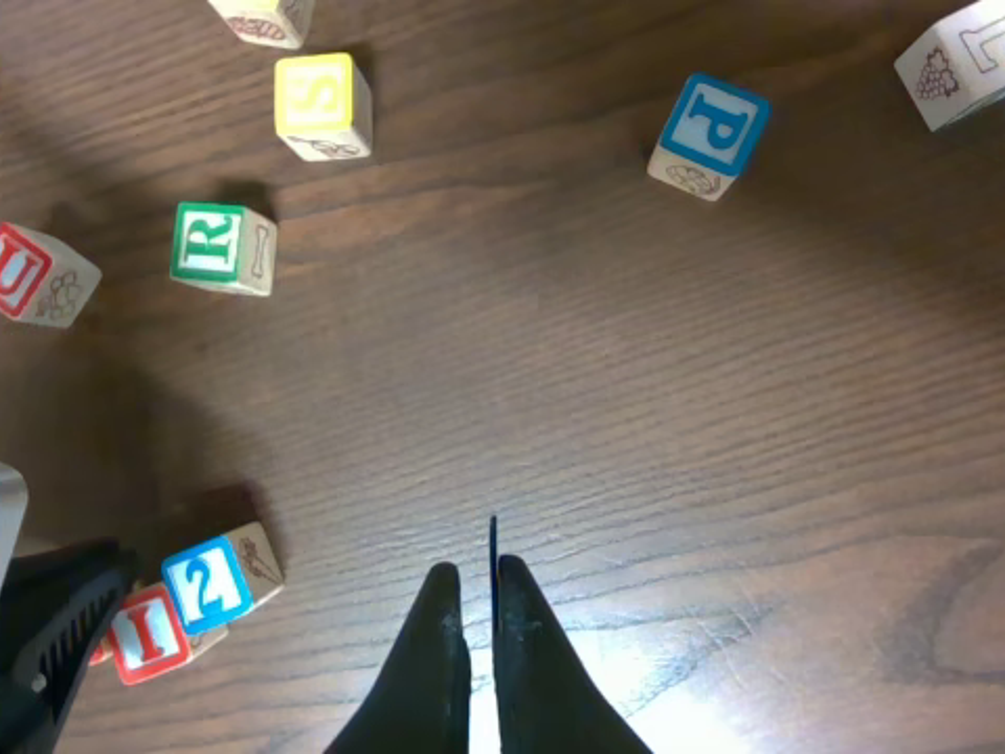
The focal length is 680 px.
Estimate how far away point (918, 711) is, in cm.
24.7
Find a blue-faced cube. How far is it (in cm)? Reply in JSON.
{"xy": [715, 126], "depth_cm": 23.4}
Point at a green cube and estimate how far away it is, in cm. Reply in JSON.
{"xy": [222, 233], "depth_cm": 25.6}
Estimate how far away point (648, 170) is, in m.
0.264
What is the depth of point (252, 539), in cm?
26.8
